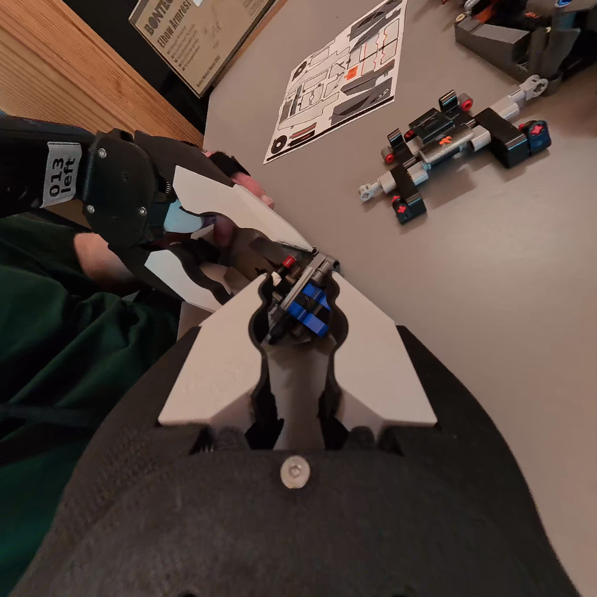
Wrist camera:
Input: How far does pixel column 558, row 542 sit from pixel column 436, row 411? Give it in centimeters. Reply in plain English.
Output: Roughly 7.6 cm.
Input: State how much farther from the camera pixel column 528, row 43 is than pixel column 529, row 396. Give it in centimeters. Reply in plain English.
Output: Around 3.9 cm deeper.
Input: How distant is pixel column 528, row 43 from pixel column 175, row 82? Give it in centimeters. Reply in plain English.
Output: Around 94.6 cm.
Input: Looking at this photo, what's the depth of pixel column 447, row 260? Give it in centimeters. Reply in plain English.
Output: It's roughly 13.6 cm from the lens.
